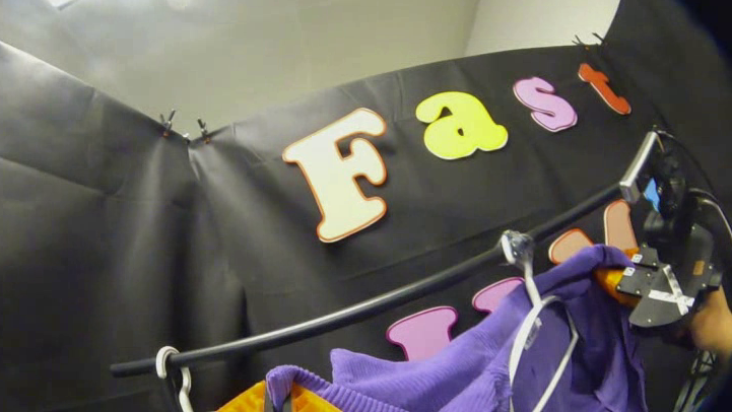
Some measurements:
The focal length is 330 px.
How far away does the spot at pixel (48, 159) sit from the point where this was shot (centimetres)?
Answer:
29.6 centimetres.
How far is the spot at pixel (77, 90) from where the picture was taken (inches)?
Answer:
16.5 inches.
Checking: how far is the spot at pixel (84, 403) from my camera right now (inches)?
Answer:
6.9 inches.
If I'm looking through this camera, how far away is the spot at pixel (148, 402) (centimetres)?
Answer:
25.8 centimetres.
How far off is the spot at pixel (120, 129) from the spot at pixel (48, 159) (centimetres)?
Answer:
25.3 centimetres.
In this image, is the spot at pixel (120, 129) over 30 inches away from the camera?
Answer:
No.
